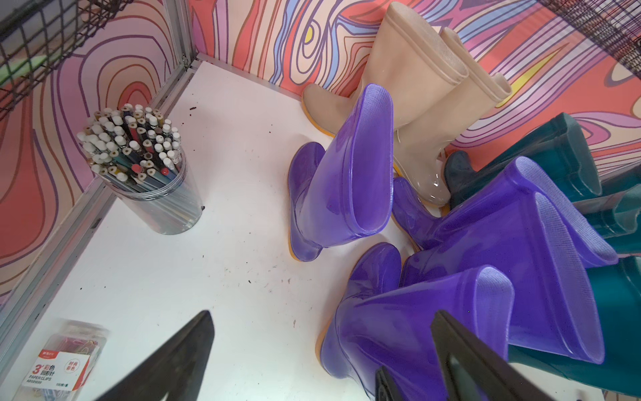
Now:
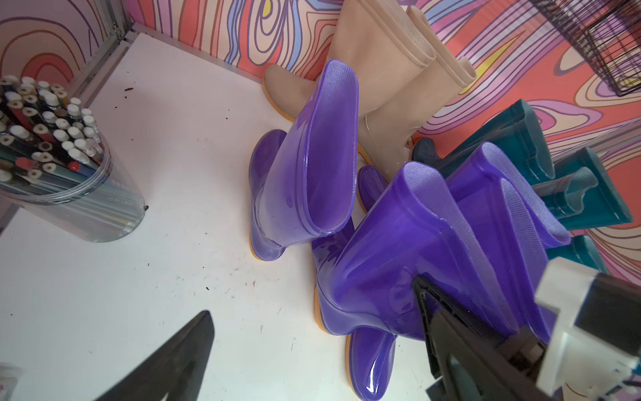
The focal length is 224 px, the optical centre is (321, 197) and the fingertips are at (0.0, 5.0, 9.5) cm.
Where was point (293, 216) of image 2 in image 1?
[337, 218]
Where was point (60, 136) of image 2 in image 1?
[158, 148]
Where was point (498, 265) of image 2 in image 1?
[530, 279]
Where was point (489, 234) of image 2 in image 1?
[521, 248]
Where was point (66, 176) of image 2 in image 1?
[159, 179]
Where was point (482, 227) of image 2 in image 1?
[514, 240]
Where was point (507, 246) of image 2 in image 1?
[540, 260]
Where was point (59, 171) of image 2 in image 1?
[156, 175]
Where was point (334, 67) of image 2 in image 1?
[370, 90]
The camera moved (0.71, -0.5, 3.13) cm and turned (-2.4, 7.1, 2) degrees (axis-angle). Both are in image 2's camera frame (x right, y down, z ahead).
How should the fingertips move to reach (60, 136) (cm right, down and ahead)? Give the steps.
Same point in image 1: (158, 148)
Lens distortion: small
Corrected for the turn = (158, 148) rotated by (2.4, -7.1, -2) degrees = (107, 139)
Shift in x = 107 - 60 = 47 px
Pixels from centre = 107 - 321 = -214 px
Depth = (focal length * move right - pixels from centre * move ahead) / shift = (224 * 0.71 - (-214) * 3.13) / 47 = (159.04 - (-669.82)) / 47 = 828.86 / 47 = 17.6 cm
Right of the camera ≈ -20.6 cm
Down from the camera ≈ -4.5 cm
From the fingertips = (right, down, depth) - fingertips = (-20.6, -4.5, 17.6) - (0.0, 5.0, 9.5) = (-20.6, -9.5, 8.1) cm
If I closed now, would that point be between the fingertips? no
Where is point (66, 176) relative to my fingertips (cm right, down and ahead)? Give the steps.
Same point in image 1: (159, 179)
Lens distortion: small
Corrected for the turn = (159, 179) rotated by (2.4, -7.1, -2) degrees = (111, 174)
Shift in x = 111 - 66 = 45 px
Pixels from centre = 111 - 321 = -210 px
Depth = (focal length * move right - pixels from centre * move ahead) / shift = (224 * 0.71 - (-210) * 3.13) / 45 = (159.04 - (-657.3)) / 45 = 816.34 / 45 = 18.1 cm
Right of the camera = (x - centre x) * depth / focal length = (66 - 321) * 18.1 / 224 = -20.6 cm
Down from the camera = (y - centre y) * depth / focal length = (176 - 197) * 18.1 / 224 = -1.7 cm
From the fingertips = (right, down, depth) - fingertips = (-20.6, -1.7, 18.1) - (0.0, 5.0, 9.5) = (-20.6, -6.7, 8.6) cm
If I closed now, would that point be between the fingertips? no
